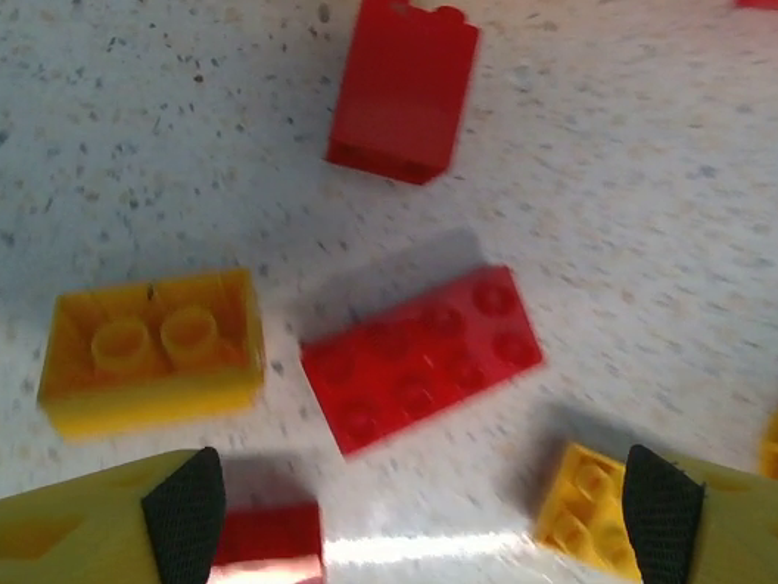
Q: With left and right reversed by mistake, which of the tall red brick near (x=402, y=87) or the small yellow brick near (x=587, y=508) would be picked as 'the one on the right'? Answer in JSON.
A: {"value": "the tall red brick"}
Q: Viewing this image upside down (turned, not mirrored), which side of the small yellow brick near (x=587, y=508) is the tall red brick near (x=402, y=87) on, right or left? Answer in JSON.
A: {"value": "right"}
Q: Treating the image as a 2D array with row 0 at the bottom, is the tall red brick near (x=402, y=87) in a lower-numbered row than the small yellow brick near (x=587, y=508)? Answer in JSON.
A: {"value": "no"}
